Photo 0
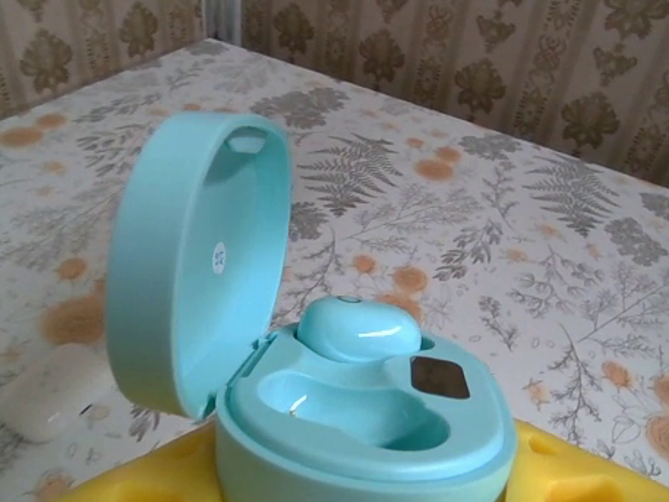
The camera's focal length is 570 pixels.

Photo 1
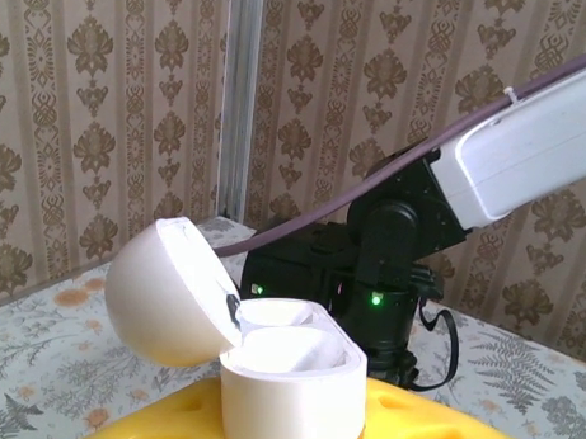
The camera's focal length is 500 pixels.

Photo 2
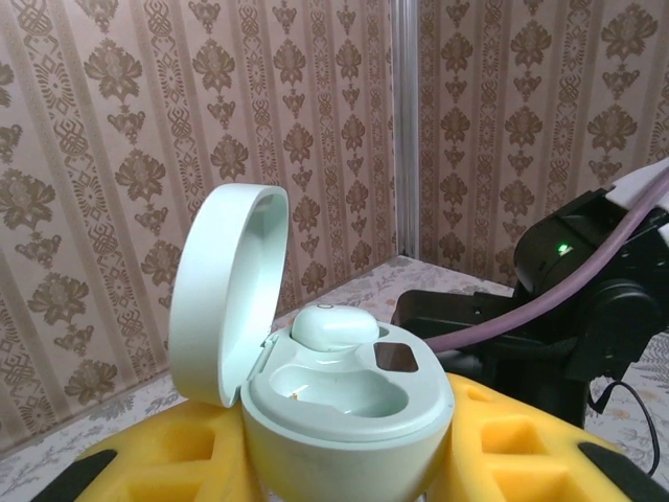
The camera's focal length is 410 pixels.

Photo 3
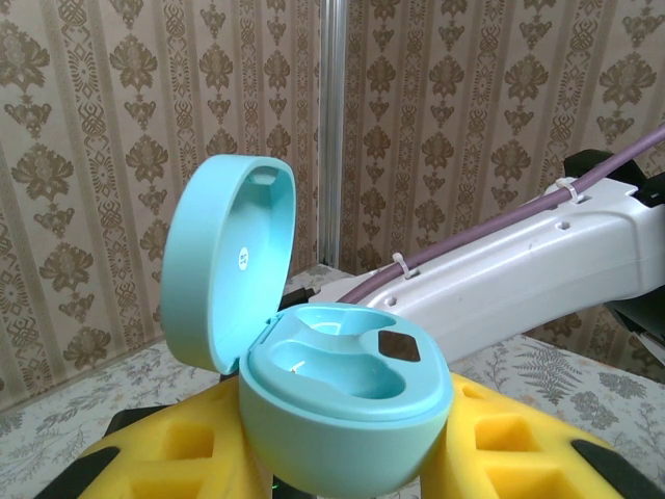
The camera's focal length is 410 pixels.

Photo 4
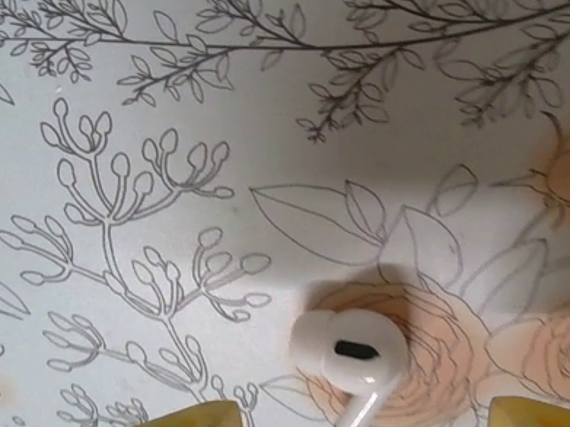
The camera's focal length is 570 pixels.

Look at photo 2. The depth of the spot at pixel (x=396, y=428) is 60 millimetres.
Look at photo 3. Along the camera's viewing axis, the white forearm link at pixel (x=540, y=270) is 198 millimetres out.
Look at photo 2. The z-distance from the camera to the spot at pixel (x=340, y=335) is 91 millimetres.
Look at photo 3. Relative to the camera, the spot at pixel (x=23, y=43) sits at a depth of 473 millimetres.
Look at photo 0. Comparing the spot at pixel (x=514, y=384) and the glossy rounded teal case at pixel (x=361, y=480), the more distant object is the spot at pixel (x=514, y=384).
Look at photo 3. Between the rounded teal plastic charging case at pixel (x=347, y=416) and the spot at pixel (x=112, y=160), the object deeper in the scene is the spot at pixel (x=112, y=160).
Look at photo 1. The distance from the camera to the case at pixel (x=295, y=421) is 63 millimetres.
